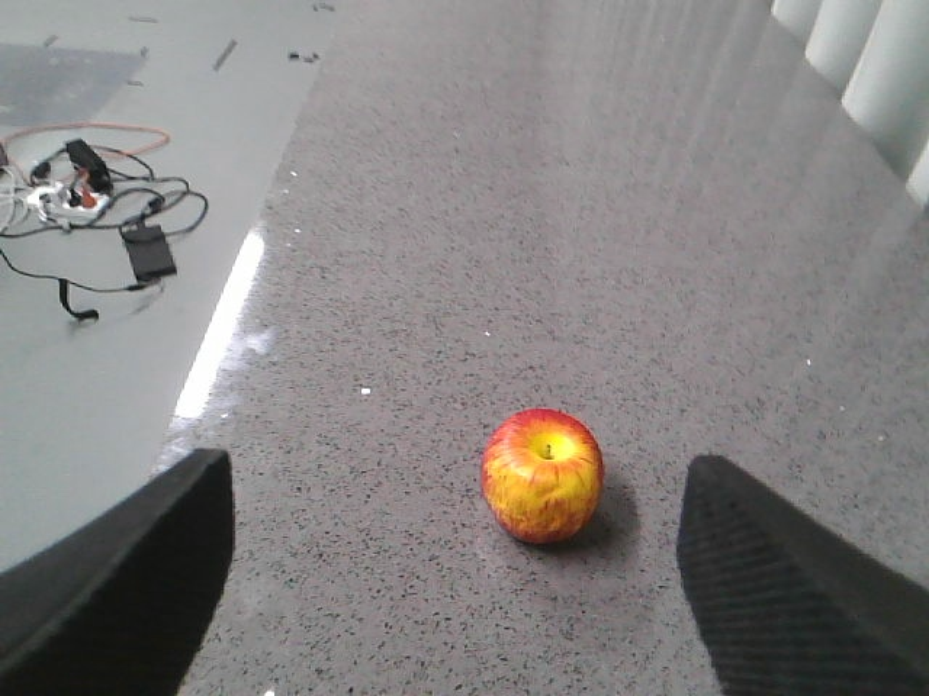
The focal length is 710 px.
is the apple thinner than 4 centimeters across
(Y/N) -> N.
How far from the camera would you say the apple is (cm)? -> 40.7 centimeters.
